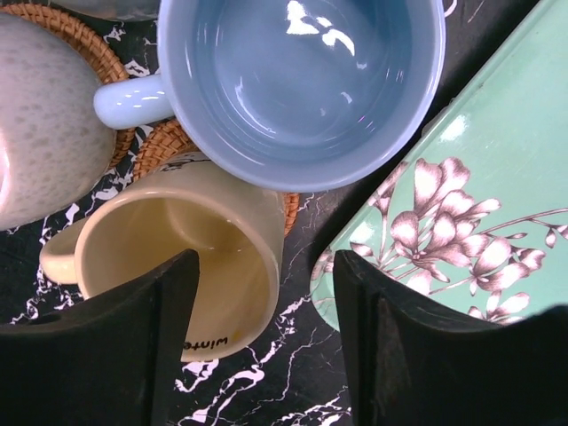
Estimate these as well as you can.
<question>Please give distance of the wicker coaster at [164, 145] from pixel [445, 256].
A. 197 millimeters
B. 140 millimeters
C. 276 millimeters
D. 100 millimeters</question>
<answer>A</answer>
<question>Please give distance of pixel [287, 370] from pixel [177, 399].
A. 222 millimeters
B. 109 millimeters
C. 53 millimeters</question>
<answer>B</answer>
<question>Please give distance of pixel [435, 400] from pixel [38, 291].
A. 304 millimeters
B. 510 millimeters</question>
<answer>A</answer>
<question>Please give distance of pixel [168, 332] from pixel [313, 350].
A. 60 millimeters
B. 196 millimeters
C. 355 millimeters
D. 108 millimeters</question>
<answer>B</answer>
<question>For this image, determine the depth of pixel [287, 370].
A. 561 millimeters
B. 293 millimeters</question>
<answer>B</answer>
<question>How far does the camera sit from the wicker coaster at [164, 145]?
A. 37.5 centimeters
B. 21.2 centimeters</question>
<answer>B</answer>
